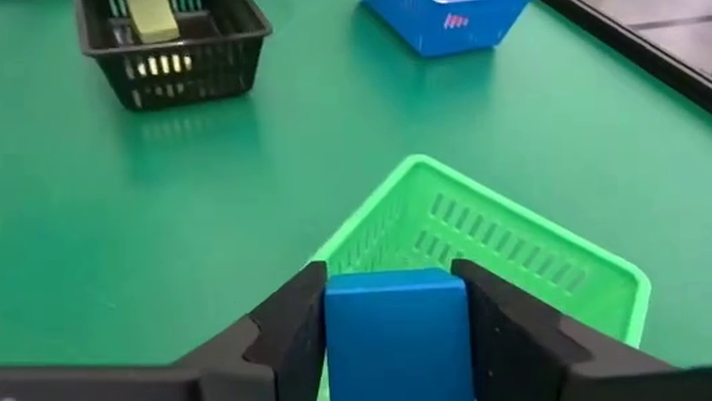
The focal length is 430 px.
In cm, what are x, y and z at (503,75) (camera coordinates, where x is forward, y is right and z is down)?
(37.4, 12.7, -10.8)

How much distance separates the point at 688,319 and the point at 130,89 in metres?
0.344

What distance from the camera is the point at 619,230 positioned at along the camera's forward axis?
270 mm

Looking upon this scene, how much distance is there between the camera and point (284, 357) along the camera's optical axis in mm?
62

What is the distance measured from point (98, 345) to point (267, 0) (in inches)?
13.23

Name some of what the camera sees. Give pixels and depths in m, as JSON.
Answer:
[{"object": "blue cube", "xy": [398, 345], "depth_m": 0.086}]

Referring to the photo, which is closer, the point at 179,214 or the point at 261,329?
the point at 261,329

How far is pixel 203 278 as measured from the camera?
0.699 ft

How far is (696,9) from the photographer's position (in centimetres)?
247.9

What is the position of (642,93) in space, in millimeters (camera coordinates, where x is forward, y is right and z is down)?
(385, 254, -95)

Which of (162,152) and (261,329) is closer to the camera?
(261,329)

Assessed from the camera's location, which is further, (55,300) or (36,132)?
(36,132)

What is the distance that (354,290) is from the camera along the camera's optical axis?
0.087 metres

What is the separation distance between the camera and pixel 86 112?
0.907 ft

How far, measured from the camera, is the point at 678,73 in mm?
394

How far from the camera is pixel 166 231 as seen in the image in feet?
0.745

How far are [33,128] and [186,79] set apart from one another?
100 millimetres

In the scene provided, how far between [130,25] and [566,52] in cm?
39.1
